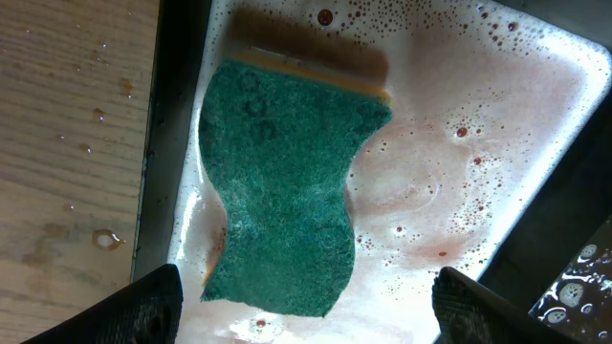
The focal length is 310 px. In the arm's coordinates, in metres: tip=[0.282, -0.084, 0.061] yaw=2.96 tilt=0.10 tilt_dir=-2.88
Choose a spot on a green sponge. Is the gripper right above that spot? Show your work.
Green sponge: at (277, 191)
Going straight down, the gripper lands at: (296, 205)
Error right in the picture ≈ -0.008 m
Error up in the picture ≈ 0.007 m
Picture right, in the arm's axes = (cos(yaw), sin(yaw)) = (cos(2.96), sin(2.96)) = (-0.984, 0.181)
Picture up, in the arm's axes = (-sin(yaw), cos(yaw)) = (-0.181, -0.984)
Move = error right × picture right + error up × picture up = -0.008 × (-0.984, 0.181) + 0.007 × (-0.181, -0.984) = (0.007, -0.008) m
Target = tip + move = (0.282, -0.084) + (0.007, -0.008) = (0.289, -0.092) m
Length of the move = √(0.007² + (-0.008)²) = 0.011 m
Lined up (within 0.02 m)? 0.011 < 0.02, so yes
